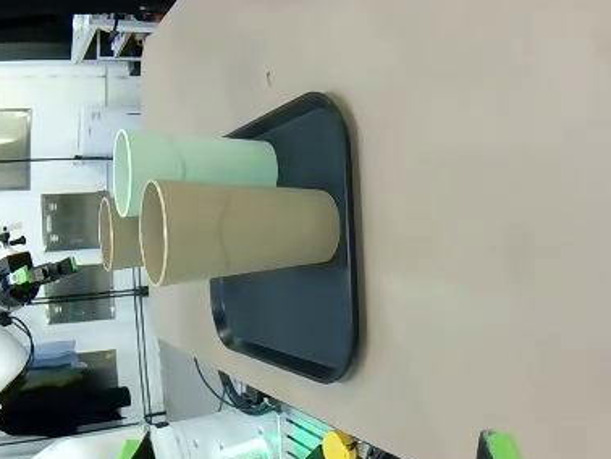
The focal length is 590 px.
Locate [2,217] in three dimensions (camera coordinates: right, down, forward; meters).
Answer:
(-2.140, -0.124, 3.783)

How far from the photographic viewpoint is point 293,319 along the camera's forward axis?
0.59m

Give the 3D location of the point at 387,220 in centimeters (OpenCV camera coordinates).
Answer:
(6.3, -0.7, 45.2)

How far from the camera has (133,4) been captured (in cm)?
229.4

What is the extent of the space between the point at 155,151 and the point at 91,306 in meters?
3.84

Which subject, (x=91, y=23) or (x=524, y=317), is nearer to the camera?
(x=524, y=317)

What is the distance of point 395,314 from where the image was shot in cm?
44.6

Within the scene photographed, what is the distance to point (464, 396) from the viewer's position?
14.87 inches

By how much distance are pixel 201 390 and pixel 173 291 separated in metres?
2.71

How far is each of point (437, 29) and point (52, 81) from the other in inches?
166.71

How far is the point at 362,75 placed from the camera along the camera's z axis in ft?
1.55

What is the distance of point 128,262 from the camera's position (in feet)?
2.12

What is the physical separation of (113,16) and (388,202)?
2.94 meters

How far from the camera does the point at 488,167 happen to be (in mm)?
356

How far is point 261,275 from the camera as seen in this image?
65.5 centimetres

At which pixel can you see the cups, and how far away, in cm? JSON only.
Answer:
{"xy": [246, 231], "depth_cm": 45.7}

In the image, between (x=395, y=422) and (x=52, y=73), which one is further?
(x=52, y=73)

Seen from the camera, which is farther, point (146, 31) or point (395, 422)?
point (146, 31)
